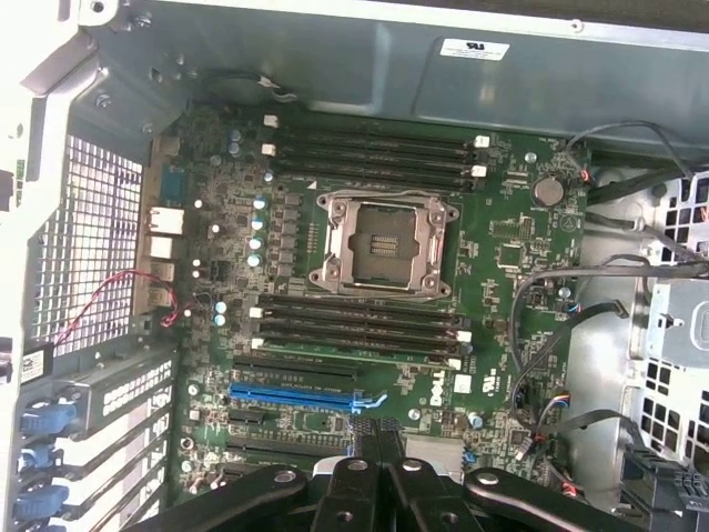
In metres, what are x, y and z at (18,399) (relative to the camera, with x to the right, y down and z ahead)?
(-0.139, 0.055, 0.177)

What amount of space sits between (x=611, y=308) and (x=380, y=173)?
7.62 inches

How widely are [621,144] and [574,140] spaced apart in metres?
0.039

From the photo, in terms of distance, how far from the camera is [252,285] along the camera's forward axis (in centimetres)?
32.4

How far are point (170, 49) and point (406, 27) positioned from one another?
0.134 meters

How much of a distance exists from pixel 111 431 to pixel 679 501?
12.86 inches

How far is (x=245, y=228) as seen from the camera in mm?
324

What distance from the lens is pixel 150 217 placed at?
295mm

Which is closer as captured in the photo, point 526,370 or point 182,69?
point 182,69

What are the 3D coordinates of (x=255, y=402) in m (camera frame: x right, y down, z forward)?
(-0.074, 0.103, 0.326)

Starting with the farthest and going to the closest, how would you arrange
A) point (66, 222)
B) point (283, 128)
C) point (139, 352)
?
1. point (283, 128)
2. point (139, 352)
3. point (66, 222)

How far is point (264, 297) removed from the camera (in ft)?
1.030

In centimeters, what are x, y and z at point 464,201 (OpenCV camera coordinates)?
(8.0, -4.7, 32.0)

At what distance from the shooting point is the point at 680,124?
274mm

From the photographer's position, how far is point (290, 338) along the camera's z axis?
321mm

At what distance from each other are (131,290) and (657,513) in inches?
13.97

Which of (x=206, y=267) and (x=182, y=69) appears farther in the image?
(x=206, y=267)

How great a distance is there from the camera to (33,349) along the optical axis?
0.608 feet

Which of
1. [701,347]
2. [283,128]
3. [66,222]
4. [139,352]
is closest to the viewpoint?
[66,222]

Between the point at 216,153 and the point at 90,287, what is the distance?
13.4cm

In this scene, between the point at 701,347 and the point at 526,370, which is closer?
the point at 701,347

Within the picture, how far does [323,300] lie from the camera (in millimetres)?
322

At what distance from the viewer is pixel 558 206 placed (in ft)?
1.045
